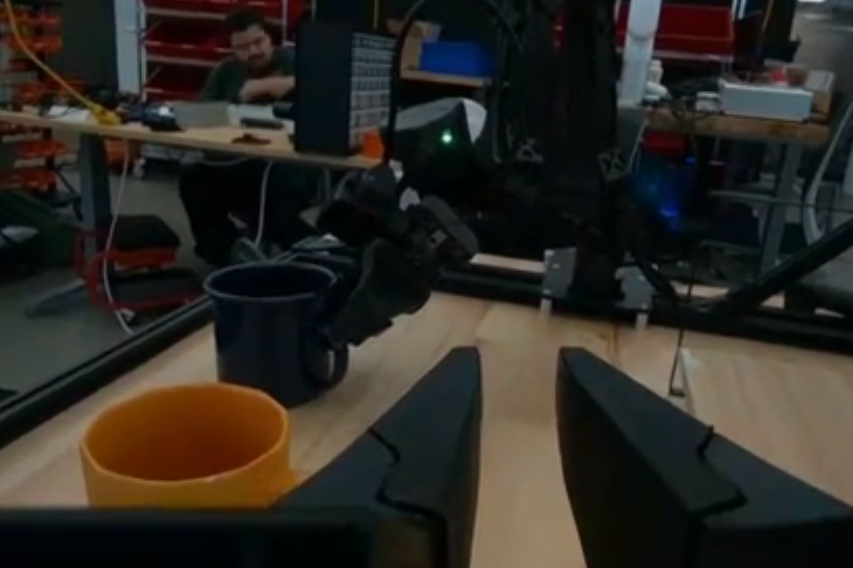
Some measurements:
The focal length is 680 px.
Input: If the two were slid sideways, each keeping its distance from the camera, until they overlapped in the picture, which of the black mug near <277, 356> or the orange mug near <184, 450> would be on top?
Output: the orange mug
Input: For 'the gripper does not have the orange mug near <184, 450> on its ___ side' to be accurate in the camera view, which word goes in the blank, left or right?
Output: right
